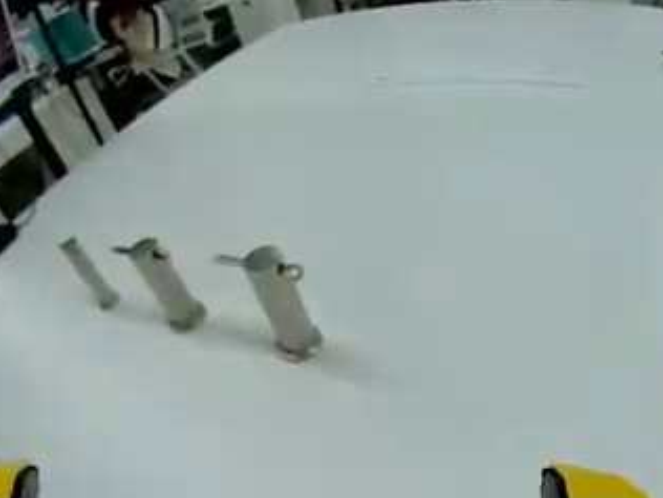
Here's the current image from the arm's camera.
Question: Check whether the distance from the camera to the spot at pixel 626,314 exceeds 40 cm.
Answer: Nope.

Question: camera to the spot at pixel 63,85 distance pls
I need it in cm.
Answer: Approximately 174.1 cm.

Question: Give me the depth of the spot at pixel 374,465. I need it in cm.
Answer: Approximately 18.1 cm.

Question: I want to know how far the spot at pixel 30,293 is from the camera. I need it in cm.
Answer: Approximately 37.8 cm.

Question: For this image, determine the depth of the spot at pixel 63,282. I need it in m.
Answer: Approximately 0.372 m.

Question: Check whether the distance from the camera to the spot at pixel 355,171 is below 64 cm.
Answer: Yep.

